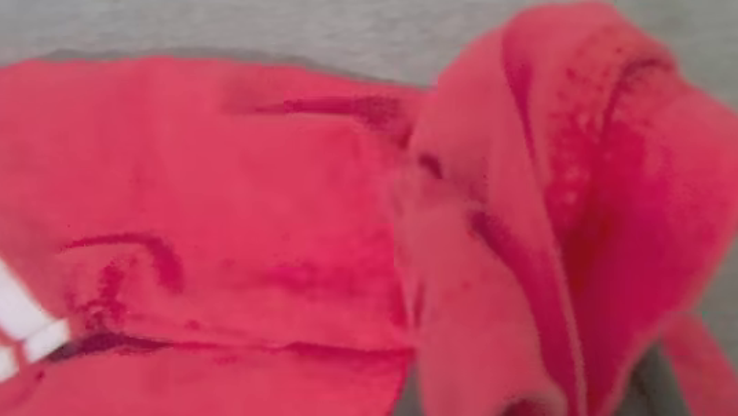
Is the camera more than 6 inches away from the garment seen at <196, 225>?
Yes.

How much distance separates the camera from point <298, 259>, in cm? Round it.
20 centimetres.

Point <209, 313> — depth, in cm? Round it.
21 centimetres.

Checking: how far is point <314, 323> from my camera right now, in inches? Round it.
8 inches.

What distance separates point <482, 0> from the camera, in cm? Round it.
19 centimetres.

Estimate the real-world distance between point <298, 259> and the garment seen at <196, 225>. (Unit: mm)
36 millimetres.

